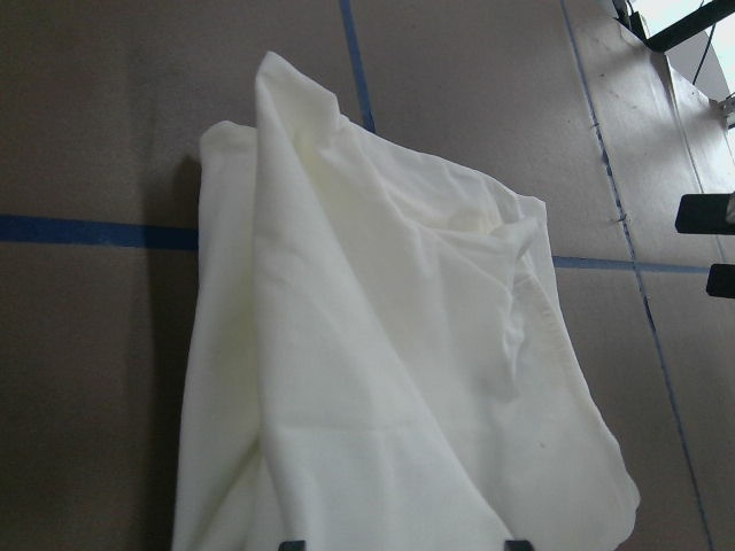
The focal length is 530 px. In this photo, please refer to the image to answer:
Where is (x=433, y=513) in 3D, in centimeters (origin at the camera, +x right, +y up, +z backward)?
(2.6, -9.2, -20.8)

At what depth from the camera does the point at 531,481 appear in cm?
33.1

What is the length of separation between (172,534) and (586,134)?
578mm

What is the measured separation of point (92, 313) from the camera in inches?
7.96

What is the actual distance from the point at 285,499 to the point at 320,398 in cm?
3.5

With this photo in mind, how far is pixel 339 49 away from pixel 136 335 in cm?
23.0

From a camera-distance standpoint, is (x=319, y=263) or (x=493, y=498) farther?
(x=493, y=498)

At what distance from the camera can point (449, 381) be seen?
304 mm

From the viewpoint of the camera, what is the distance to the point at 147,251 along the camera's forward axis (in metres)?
0.223

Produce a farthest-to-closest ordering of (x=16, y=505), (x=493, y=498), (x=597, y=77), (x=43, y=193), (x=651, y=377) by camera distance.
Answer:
(x=597, y=77) → (x=651, y=377) → (x=493, y=498) → (x=43, y=193) → (x=16, y=505)

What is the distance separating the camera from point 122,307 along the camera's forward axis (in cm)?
21.0

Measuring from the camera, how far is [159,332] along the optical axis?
0.217 meters

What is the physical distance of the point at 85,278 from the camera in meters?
0.204

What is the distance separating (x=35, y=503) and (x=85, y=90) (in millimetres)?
161

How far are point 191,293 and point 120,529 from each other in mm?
94

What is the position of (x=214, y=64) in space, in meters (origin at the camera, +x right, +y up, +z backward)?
(-0.079, 0.109, -0.273)

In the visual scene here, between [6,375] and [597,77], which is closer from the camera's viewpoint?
[6,375]

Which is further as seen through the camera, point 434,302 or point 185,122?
point 434,302

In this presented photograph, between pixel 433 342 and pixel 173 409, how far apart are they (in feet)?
0.469

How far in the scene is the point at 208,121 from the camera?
10.26 inches

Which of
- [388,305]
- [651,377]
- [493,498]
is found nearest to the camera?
[388,305]

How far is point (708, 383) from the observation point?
659mm

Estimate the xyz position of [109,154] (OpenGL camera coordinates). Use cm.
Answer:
(-10.8, 5.2, -22.3)
